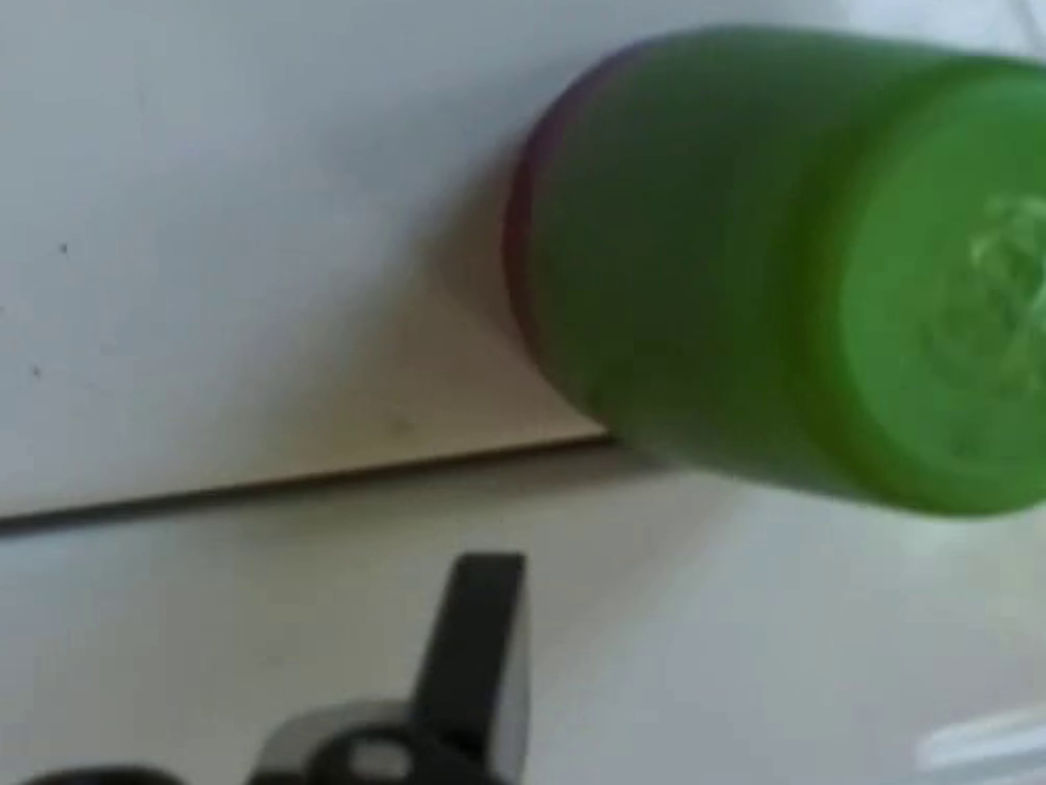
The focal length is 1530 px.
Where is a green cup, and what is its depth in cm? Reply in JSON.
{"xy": [842, 263], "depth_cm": 17.4}
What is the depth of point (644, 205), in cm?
21.2
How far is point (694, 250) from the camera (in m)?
0.20
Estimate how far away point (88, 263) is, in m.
0.24
